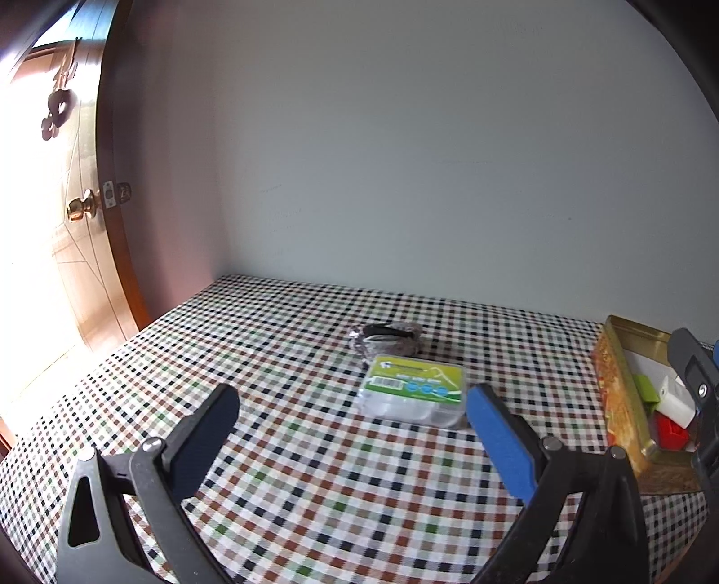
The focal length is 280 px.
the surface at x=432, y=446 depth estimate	175mm
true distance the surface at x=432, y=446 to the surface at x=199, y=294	414mm
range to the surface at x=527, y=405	196mm
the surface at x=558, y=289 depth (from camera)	299mm
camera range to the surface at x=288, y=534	119mm
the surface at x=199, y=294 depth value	415mm
